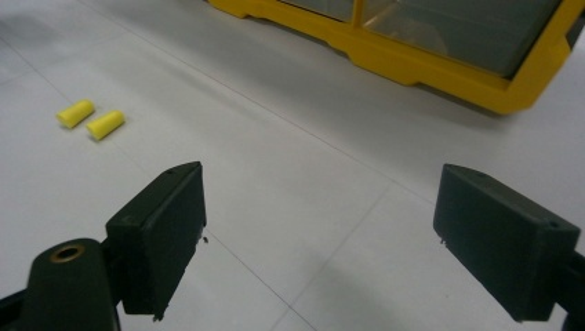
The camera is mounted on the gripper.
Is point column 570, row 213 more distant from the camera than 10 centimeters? Yes.
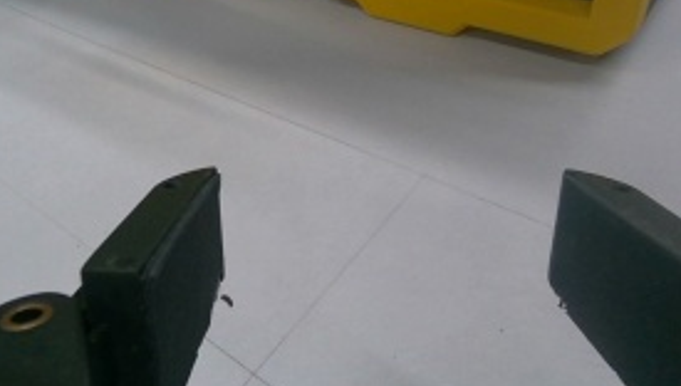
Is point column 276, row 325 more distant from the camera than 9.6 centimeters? Yes.
